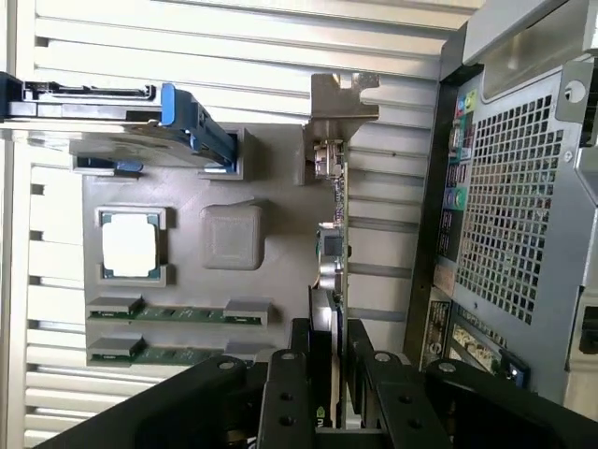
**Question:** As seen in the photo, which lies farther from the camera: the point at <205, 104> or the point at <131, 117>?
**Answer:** the point at <205, 104>

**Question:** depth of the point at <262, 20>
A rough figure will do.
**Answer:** 29 cm

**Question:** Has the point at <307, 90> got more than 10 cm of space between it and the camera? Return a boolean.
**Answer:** true

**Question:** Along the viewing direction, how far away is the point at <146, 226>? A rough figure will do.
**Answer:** 29 cm

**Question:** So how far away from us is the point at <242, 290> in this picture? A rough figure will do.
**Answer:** 31 cm

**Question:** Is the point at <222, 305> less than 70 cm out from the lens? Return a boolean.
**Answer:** true

